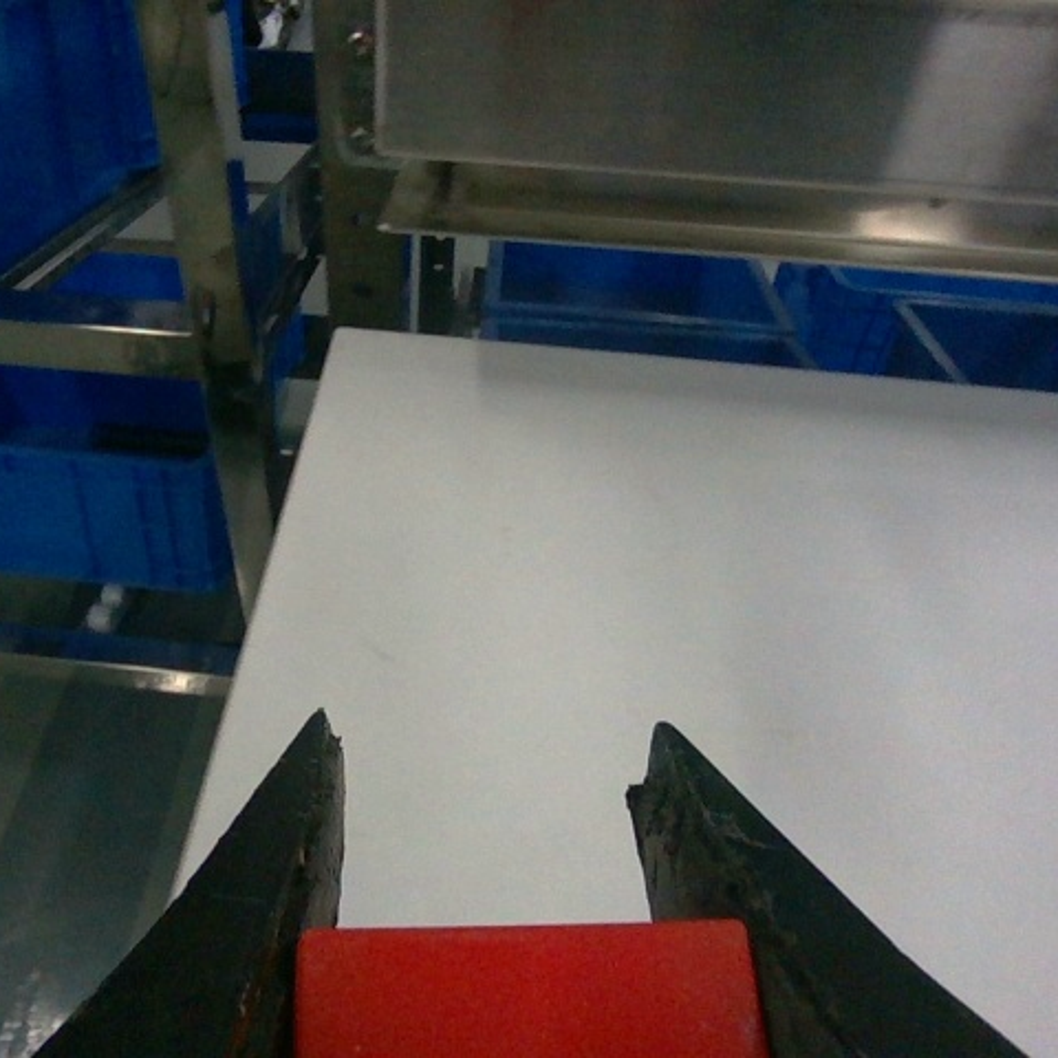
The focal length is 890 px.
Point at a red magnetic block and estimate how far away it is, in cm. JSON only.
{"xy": [525, 992], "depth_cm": 6.3}
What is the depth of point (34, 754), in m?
1.12
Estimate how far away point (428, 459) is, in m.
0.41
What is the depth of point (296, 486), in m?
0.40
